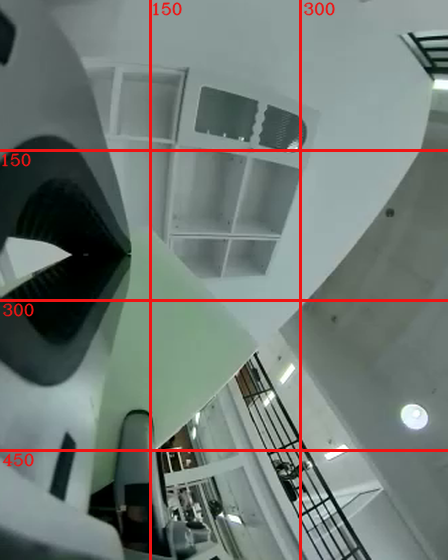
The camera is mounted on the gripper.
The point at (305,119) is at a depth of 0.725 m.
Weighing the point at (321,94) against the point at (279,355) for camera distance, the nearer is the point at (321,94).
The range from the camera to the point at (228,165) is 0.968 m.
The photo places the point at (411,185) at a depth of 3.030 m.
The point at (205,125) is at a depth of 0.650 m.
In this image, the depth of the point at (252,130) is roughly 0.707 m.
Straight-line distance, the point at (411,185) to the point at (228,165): 4.635 m.
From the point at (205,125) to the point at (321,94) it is 0.885 m.
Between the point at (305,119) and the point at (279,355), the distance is 6.088 m.
